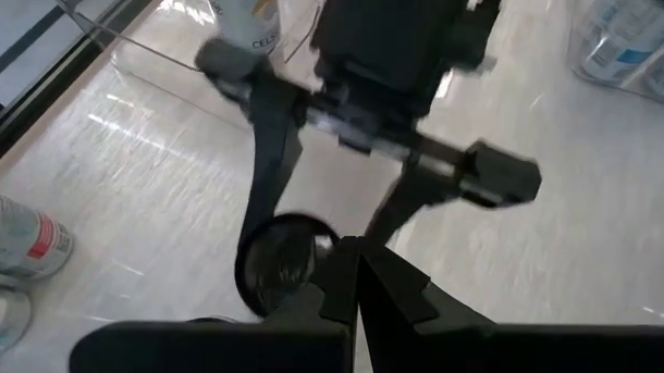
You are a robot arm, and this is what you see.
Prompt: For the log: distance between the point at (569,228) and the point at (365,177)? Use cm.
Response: 20.7 cm

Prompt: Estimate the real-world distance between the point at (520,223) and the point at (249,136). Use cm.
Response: 29.0 cm

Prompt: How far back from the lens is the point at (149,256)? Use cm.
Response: 31.9 cm

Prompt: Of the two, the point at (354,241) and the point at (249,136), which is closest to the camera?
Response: The point at (354,241)

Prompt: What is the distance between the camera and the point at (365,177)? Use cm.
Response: 36.1 cm

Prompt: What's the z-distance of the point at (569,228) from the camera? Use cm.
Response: 34.4 cm

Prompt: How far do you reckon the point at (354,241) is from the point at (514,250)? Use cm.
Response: 29.0 cm

